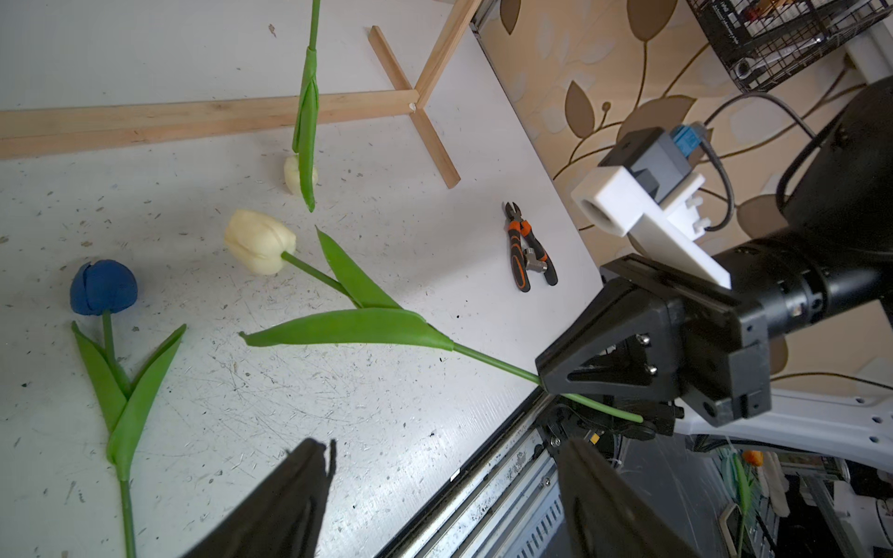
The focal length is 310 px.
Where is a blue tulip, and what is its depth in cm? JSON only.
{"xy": [103, 285], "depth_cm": 24.5}
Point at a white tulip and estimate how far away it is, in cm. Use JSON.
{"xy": [258, 237], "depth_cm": 22.6}
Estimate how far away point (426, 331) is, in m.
0.189
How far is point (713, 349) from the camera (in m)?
0.165
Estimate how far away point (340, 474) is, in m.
0.313
